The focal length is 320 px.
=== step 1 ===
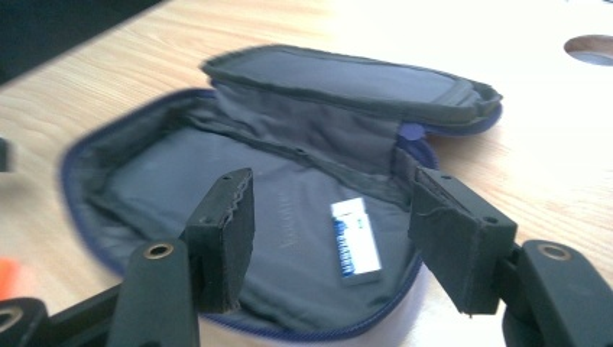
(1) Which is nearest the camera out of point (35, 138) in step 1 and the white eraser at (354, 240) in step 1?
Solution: The white eraser at (354, 240) in step 1.
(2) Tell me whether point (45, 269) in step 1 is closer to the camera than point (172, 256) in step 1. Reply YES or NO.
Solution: NO.
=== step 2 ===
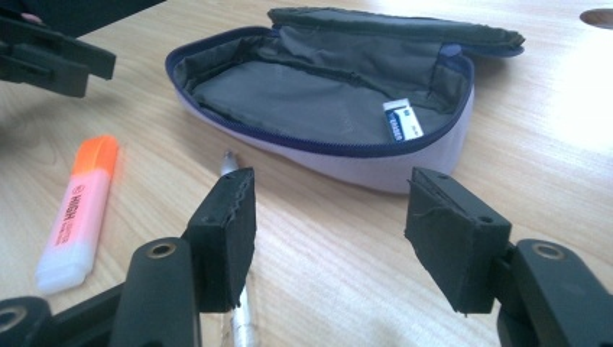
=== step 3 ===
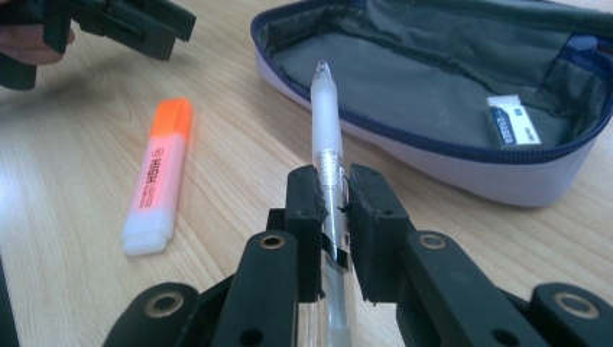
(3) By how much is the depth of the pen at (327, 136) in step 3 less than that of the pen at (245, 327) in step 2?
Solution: 0.037 metres.
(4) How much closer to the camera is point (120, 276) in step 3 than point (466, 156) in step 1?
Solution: 0.042 metres.
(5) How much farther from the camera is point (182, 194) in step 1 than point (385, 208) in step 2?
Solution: 0.028 metres.
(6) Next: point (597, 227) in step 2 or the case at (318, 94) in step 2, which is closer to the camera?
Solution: Point (597, 227) in step 2.
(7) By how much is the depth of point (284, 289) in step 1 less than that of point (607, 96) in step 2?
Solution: 0.067 metres.
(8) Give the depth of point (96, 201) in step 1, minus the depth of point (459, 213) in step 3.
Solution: 0.031 metres.
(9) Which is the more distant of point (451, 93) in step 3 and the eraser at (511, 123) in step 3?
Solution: Point (451, 93) in step 3.
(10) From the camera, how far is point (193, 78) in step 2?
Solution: ~0.269 metres.
